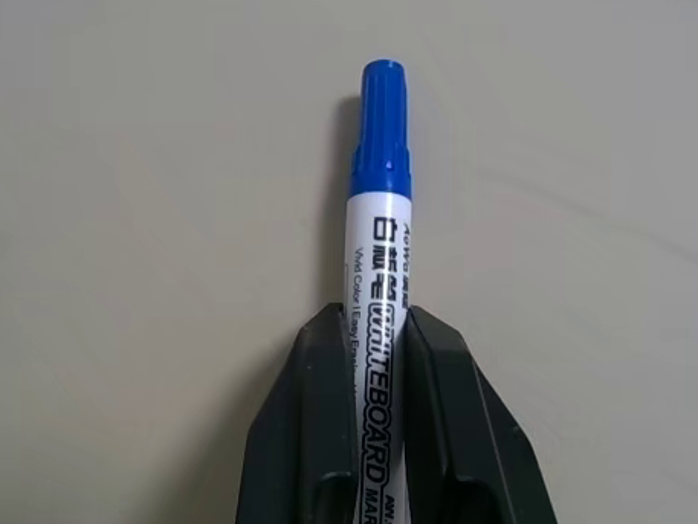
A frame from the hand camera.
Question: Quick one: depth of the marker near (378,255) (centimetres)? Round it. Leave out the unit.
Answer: 11

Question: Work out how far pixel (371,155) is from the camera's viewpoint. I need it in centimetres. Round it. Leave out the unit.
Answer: 12

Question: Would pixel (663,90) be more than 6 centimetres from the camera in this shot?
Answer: yes

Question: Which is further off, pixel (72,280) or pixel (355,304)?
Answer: pixel (72,280)

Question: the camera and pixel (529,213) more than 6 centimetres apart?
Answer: yes

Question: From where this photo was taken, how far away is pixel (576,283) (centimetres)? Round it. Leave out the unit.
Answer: 12

